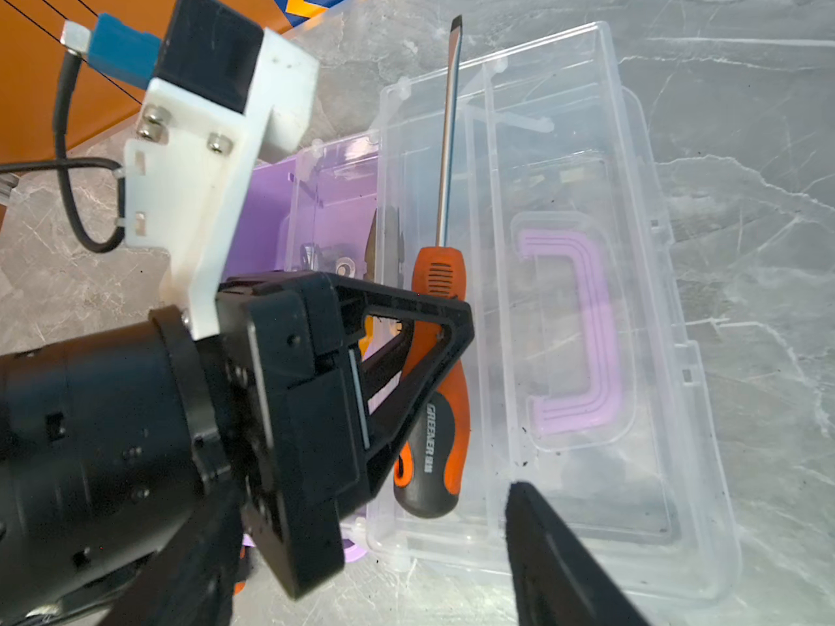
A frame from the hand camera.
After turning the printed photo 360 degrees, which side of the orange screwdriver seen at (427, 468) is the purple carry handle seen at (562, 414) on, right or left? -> right
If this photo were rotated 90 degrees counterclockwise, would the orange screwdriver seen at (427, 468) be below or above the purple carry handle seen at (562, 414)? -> below
